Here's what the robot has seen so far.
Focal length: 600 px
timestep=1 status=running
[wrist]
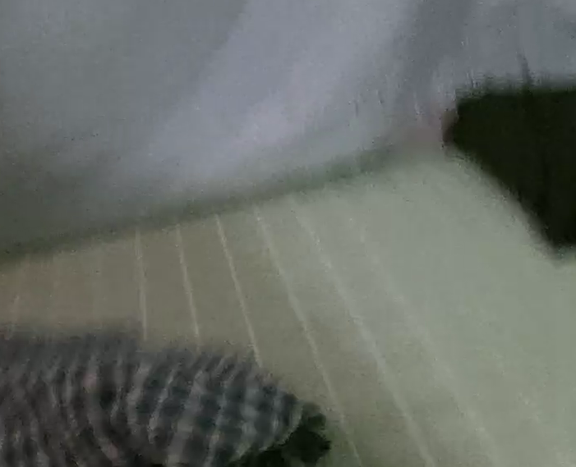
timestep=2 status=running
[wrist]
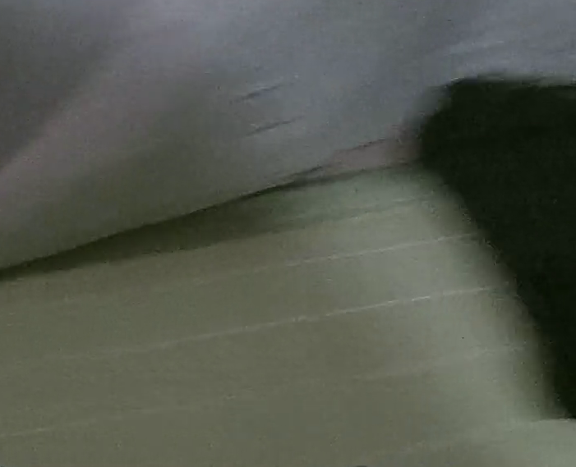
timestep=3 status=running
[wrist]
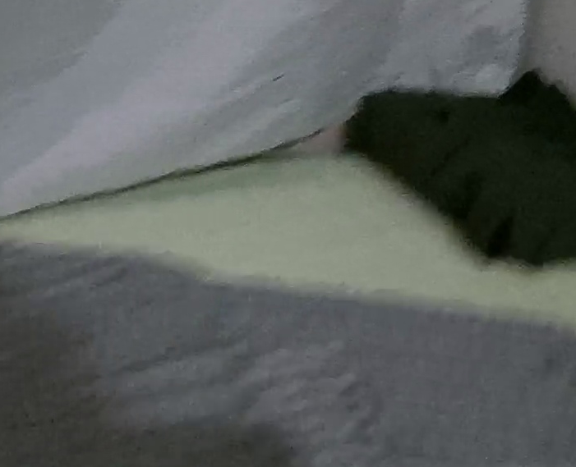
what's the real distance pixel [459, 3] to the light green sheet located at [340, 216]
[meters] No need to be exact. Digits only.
0.31
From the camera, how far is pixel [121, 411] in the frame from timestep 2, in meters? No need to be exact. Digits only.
0.26
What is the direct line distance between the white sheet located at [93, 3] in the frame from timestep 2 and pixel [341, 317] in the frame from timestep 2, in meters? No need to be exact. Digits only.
0.20
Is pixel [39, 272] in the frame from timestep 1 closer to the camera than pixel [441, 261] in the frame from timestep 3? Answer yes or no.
no
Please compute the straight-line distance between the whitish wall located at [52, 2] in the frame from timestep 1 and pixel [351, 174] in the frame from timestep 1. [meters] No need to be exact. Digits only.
0.33
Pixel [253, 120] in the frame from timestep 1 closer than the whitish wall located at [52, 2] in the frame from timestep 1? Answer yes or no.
no
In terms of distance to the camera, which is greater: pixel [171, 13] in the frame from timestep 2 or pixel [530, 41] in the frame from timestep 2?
pixel [530, 41] in the frame from timestep 2
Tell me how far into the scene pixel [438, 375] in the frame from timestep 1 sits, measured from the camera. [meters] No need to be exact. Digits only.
0.37
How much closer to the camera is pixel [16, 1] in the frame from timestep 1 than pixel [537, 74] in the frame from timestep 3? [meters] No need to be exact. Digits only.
0.19
